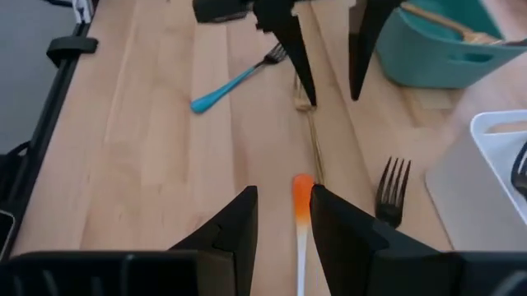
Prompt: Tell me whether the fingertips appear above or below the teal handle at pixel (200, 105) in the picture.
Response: Below.

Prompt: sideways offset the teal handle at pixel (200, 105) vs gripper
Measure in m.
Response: Left 0.082 m.

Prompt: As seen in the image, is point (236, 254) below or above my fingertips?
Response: Below.

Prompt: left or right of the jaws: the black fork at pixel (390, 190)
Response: Right.

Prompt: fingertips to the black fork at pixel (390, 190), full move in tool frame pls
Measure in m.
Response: Right 0.119 m, down 0.076 m, forward 0.139 m.

